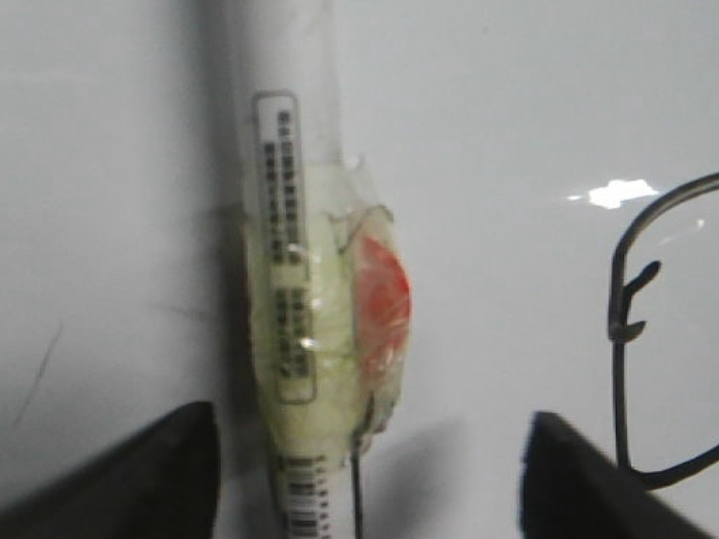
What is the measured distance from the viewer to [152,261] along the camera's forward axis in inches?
4.31

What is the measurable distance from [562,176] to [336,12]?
0.172 ft

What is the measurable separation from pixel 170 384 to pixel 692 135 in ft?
0.37

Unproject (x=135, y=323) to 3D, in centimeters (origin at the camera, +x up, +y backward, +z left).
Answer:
(-0.8, -11.1, 3.5)

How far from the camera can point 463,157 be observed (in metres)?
0.12

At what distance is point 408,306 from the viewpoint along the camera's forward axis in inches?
4.68

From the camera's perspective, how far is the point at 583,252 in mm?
137

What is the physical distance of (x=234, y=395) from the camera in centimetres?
12.2

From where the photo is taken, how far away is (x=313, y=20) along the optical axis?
9.7 cm

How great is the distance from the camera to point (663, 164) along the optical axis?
0.14 metres

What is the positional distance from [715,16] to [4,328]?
140 millimetres

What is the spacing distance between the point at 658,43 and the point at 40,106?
109 mm

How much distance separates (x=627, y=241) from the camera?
144mm

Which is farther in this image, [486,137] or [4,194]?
[486,137]

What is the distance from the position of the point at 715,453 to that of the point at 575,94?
97 millimetres

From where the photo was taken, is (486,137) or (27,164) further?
(486,137)

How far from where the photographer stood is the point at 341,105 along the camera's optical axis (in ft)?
0.37

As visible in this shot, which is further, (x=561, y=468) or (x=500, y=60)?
(x=500, y=60)

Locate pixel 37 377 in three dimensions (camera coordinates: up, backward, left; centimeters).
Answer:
(-1.6, -10.8, 4.9)

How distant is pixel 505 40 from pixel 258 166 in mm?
52

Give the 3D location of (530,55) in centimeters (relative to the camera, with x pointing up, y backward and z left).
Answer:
(3.8, -12.3, -3.0)
